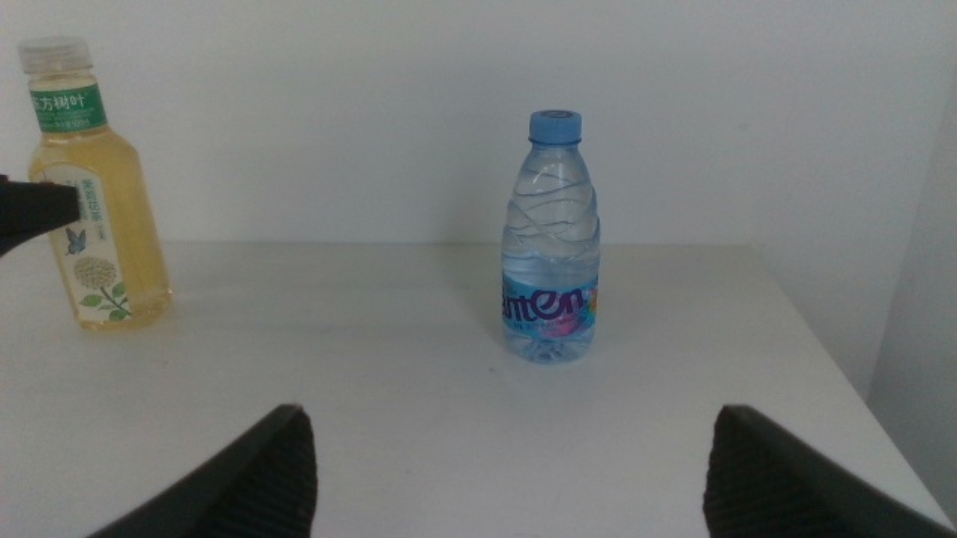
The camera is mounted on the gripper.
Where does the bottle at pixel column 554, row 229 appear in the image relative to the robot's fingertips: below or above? above
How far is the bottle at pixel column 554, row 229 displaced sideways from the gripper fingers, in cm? 3.9 cm to the right
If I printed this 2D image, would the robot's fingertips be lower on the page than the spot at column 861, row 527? no
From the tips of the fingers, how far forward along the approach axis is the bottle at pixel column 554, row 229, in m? 0.305 m
